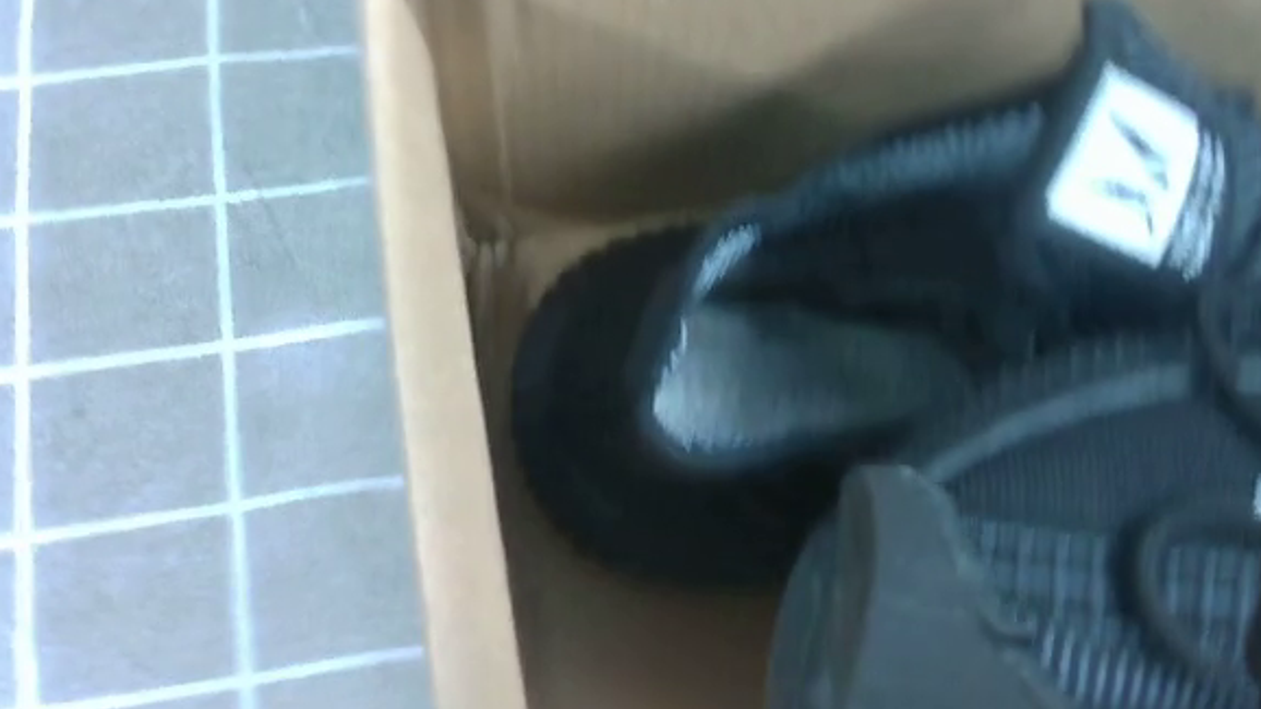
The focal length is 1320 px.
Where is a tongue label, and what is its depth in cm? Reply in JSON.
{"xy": [1139, 179], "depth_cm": 22.5}
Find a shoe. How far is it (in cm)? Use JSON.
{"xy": [727, 361], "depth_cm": 23.4}
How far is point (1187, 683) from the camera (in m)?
0.183
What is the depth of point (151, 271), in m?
0.340
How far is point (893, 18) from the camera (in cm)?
25.6
